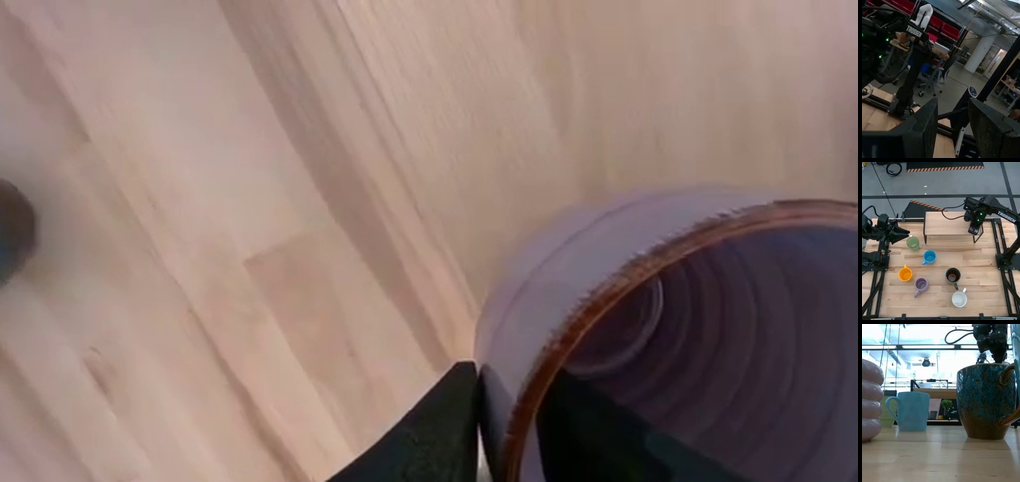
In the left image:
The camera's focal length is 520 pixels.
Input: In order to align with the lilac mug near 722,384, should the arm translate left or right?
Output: The lilac mug near 722,384 is positioned to the gripper's right.
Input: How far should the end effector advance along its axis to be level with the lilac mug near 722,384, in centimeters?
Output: Along the gripper's pointing direction, the lilac mug near 722,384 lies ahead of the fingertips by 3.0 cm.
